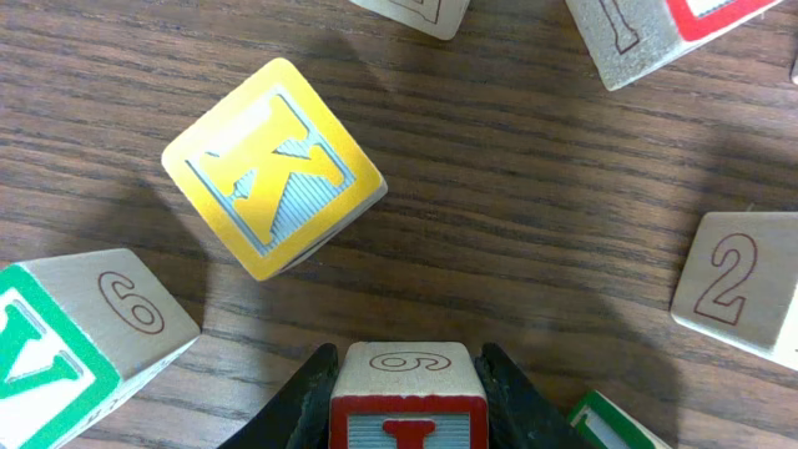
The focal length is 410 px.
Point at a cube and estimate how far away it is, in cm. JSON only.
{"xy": [408, 403], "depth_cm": 7.4}
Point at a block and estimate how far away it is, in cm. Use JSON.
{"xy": [97, 328], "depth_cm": 7.7}
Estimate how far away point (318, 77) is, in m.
0.10
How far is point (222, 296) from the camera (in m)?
0.10
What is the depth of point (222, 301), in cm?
10.5
